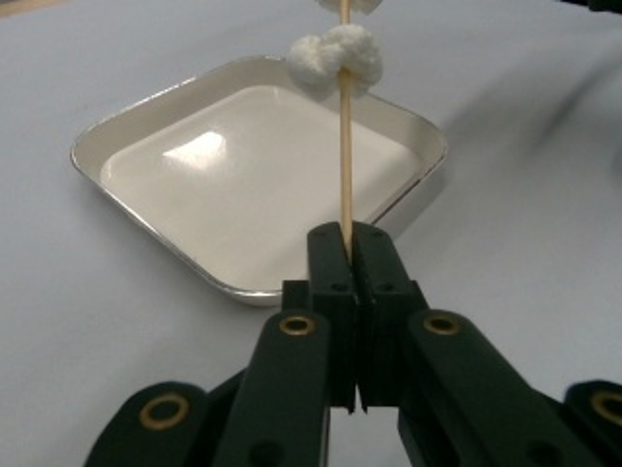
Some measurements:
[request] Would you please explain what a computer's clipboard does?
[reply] It temporarily stores copied or cut content so that it can be pasted elsewhere.
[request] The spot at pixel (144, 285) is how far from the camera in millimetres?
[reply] 174 mm
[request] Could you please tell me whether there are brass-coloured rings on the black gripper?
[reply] Yes, there are brass-coloured rings on the black gripper.
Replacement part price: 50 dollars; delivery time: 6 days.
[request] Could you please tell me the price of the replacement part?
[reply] 50 dollars
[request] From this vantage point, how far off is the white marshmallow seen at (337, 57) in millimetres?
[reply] 144 mm
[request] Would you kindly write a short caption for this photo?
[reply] A robotic gripper holds up a thin stick threaded with fluffy white pieces.
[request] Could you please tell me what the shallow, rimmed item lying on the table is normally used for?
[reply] It is a tray, normally used for holding or carrying food or small items.
